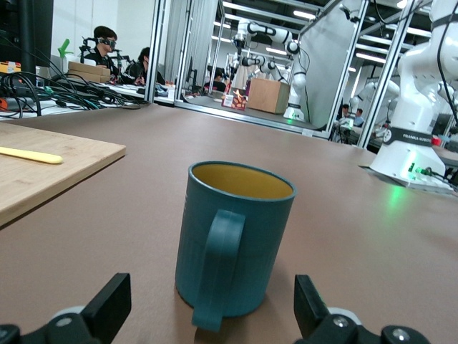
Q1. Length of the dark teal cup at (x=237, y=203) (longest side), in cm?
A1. 12.6

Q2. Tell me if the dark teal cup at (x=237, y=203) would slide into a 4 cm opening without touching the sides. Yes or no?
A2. No

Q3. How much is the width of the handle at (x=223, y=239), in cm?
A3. 1.6

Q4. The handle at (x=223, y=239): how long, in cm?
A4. 6.9

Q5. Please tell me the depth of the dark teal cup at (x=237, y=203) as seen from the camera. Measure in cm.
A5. 16.4

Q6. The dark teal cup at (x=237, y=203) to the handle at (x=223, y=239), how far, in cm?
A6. 2.4

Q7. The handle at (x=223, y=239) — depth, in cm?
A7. 15.0

